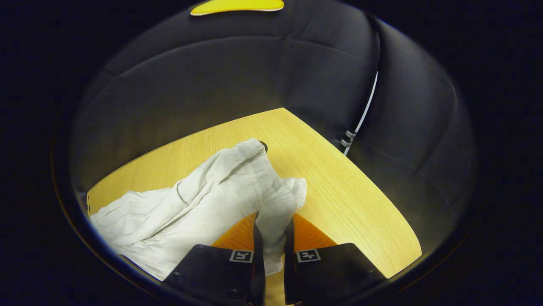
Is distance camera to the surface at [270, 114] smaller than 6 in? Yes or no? No
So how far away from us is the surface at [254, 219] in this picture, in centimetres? Approx. 12.0 cm
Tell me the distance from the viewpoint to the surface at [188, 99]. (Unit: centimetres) Approx. 22.1 cm
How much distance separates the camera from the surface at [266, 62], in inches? Approx. 9.1 in
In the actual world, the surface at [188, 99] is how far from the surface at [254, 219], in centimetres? Approx. 28.0 cm
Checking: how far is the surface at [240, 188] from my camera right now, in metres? Approx. 0.161 m
